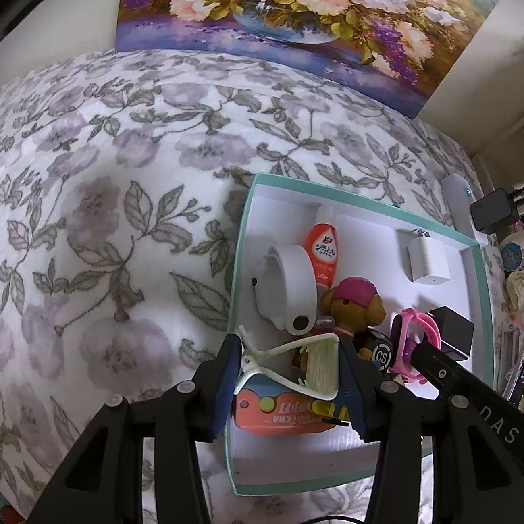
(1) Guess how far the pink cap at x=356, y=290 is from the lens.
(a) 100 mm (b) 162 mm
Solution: b
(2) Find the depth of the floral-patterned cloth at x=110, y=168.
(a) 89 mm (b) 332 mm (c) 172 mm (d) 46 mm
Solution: c
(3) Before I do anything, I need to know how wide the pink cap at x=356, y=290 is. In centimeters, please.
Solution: 2.6 cm
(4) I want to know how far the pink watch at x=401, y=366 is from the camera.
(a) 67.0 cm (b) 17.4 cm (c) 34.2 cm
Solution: b
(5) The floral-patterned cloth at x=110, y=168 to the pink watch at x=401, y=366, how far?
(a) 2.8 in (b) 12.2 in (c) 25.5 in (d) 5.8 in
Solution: b
